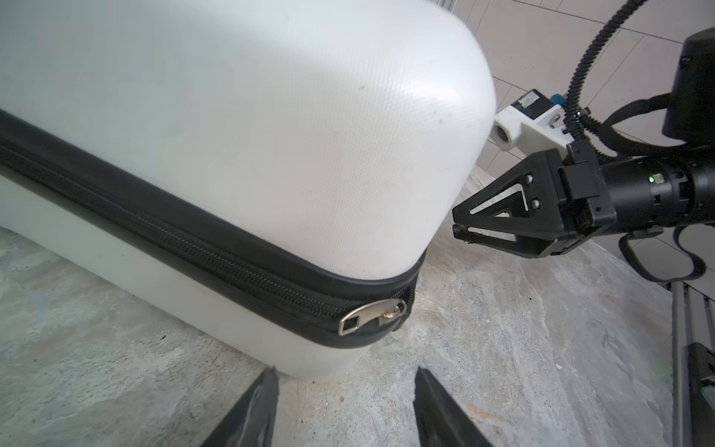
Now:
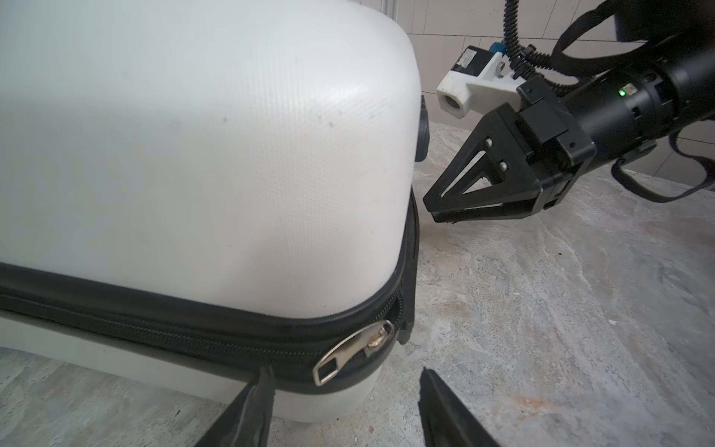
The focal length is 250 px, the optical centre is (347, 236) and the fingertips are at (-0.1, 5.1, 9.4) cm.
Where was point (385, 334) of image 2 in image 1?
[398, 312]
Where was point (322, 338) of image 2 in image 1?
[349, 297]
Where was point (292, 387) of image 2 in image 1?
[307, 331]
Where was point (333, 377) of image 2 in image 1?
[353, 332]
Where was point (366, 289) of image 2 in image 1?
[396, 269]
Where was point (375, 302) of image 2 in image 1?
[397, 282]
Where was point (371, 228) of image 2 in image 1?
[427, 216]
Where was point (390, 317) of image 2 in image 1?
[404, 299]
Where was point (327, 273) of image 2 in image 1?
[379, 242]
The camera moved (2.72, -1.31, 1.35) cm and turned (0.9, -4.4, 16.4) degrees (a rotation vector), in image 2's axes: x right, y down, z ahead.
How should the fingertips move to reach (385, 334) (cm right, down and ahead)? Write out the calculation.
Match in image 1: (398, 312)
Lens distortion: small
Corrected for the turn = (398, 312) rotated by (-0.9, 4.4, -16.4) degrees = (439, 297)
Parallax in x = 439 - 385 = 54 px
Pixels from centre = 439 - 347 = 92 px
Depth = (focal length · move right - pixels from centre · move ahead) / parallax = (250 · 2.72 - 92 · 1.35) / 54 = (680 - 124.2) / 54 = 555.8 / 54 = 10.3 cm
Right of the camera ≈ 1.6 cm
Down from the camera ≈ 3.8 cm
Offset = (right, down, depth) - fingertips = (1.6, 3.8, 10.3) - (-0.1, 5.1, 9.4) = (1.7, -1.3, 0.9) cm
Would closing now pinch that exact spot? maybe
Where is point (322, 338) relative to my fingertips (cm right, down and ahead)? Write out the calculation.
Match in image 1: (349, 297)
Lens distortion: small
Corrected for the turn = (349, 297) rotated by (-0.9, 4.4, -16.4) degrees = (386, 296)
Parallax in x = 386 - 322 = 64 px
Pixels from centre = 386 - 347 = 39 px
Depth = (focal length · move right - pixels from centre · move ahead) / parallax = (250 · 2.72 - 39 · 1.35) / 64 = (680 - 52.65) / 64 = 627.35 / 64 = 9.8 cm
Right of the camera ≈ -1.0 cm
Down from the camera ≈ 3.7 cm
Offset = (right, down, depth) - fingertips = (-1.0, 3.7, 9.8) - (-0.1, 5.1, 9.4) = (-0.9, -1.4, 0.4) cm
Would closing now pinch that exact spot? maybe
